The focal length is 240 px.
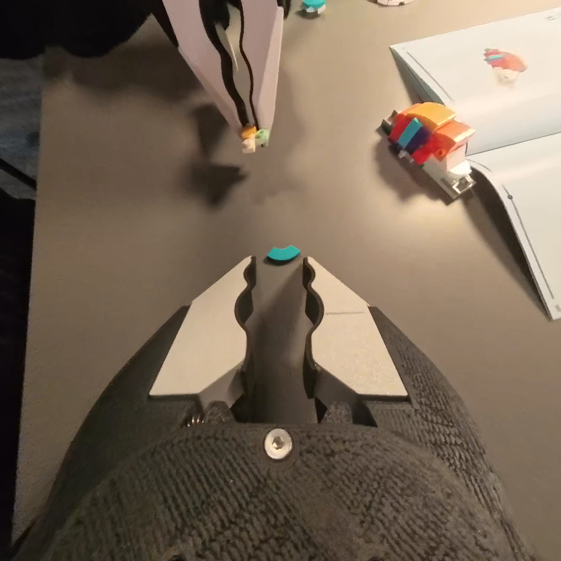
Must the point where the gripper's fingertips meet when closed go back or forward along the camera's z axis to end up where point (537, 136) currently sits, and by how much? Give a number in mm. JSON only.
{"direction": "forward", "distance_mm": 24}

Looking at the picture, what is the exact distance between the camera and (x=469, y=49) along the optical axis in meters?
0.199

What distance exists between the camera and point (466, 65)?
7.46 inches

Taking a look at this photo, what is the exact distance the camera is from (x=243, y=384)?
74mm

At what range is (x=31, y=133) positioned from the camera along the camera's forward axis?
1.126 metres

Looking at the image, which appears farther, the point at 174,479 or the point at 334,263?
the point at 334,263

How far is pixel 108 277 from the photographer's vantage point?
0.515 feet

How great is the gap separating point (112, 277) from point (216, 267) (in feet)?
0.227

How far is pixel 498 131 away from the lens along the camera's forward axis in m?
0.173

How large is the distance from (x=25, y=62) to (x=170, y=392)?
2.177m

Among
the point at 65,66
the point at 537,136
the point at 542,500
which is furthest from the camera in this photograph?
the point at 65,66

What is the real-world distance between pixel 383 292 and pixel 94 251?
19.6 cm

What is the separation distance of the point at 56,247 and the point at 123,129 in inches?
4.20

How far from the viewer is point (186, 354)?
0.245 feet

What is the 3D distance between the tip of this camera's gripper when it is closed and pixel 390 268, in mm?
73

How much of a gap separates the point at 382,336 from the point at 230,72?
0.577ft

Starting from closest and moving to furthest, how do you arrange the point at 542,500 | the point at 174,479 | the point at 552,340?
1. the point at 174,479
2. the point at 542,500
3. the point at 552,340

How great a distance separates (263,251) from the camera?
0.160m

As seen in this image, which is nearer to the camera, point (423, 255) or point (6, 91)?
point (423, 255)

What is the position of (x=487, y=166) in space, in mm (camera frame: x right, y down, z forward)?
(143, -79, 163)

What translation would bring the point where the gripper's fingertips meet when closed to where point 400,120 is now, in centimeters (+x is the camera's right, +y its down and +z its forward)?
(8.5, -9.9, 1.2)

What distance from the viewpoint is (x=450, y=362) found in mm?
138

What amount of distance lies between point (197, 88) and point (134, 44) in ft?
0.276

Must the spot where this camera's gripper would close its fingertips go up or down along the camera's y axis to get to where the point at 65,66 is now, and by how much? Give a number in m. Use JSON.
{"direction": "up", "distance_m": 0.178}

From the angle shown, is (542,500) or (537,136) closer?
(542,500)

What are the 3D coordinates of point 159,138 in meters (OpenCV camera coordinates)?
(-0.096, -0.113, 0.187)

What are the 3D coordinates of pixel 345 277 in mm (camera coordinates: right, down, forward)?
(42, -2, 154)
